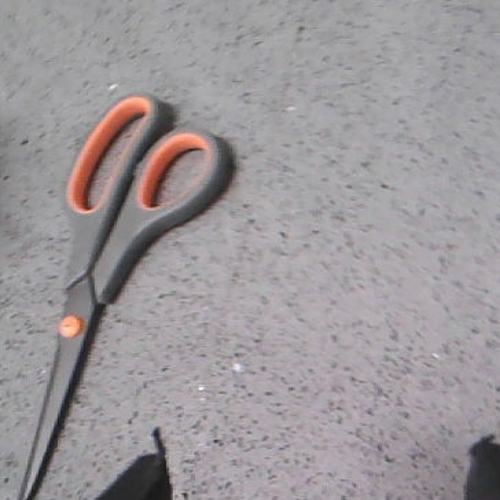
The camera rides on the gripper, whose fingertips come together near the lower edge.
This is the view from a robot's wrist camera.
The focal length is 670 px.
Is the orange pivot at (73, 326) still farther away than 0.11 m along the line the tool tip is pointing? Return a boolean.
True
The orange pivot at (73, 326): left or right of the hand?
Left
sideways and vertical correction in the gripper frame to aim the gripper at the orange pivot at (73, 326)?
0.110 m to the left; 0.039 m down
